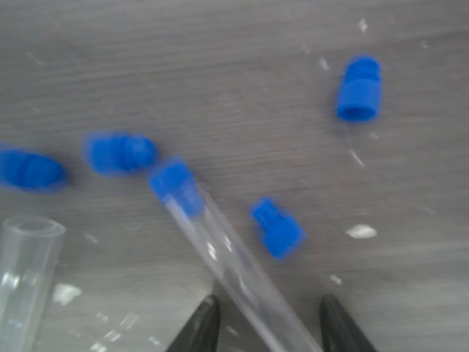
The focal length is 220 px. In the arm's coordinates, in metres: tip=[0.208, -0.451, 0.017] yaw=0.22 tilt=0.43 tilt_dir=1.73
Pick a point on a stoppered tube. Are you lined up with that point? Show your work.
Stoppered tube: at (235, 277)
Going straight down, the gripper lands at: (263, 308)
Gap right in the picture ≈ -0.012 m
Gap up in the picture ≈ 0.013 m
Picture right, in the arm's axes = (cos(yaw), sin(yaw)) = (cos(0.22), sin(0.22)) = (0.976, 0.218)
Picture up, in the arm's axes = (-sin(yaw), cos(yaw)) = (-0.218, 0.976)
Move = gap right × picture right + gap up × picture up = -0.012 × (0.976, 0.218) + 0.013 × (-0.218, 0.976) = (-0.015, 0.010) m
New position = tip + move = (0.208, -0.451) + (-0.015, 0.010) = (0.193, -0.441) m
Distance to move = √((-0.015)² + 0.010²) = 0.018 m
Lined up (within 0.02 m)? 0.018 < 0.02, so yes
